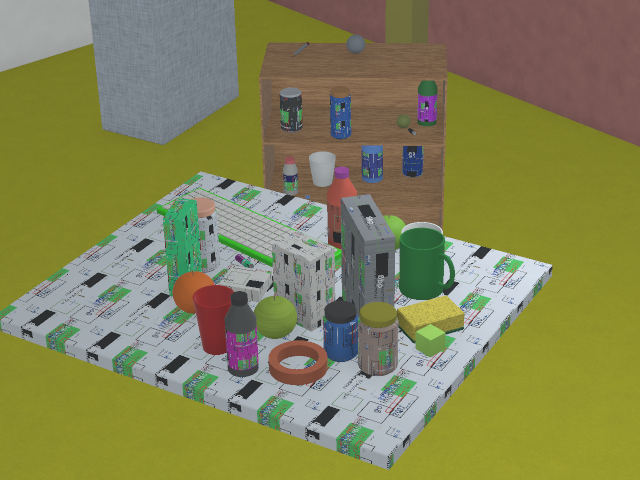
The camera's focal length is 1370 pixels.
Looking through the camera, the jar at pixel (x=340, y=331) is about 2.46 metres away.
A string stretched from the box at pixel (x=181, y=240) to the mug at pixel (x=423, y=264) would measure 0.47 metres.
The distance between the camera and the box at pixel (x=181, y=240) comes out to 2.64 metres.
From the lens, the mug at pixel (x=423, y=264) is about 2.64 metres away.
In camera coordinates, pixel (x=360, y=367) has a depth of 2.47 metres.
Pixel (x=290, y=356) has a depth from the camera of 2.52 metres.
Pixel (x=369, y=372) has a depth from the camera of 2.46 metres.
